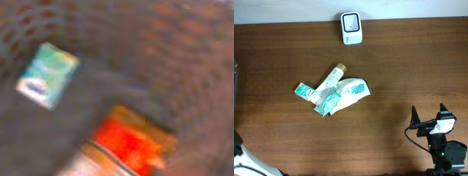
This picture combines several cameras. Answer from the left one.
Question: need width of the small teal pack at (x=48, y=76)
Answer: 0.055 m

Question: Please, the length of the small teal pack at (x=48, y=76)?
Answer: 0.078 m

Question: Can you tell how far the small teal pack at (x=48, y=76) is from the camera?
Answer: 0.424 m

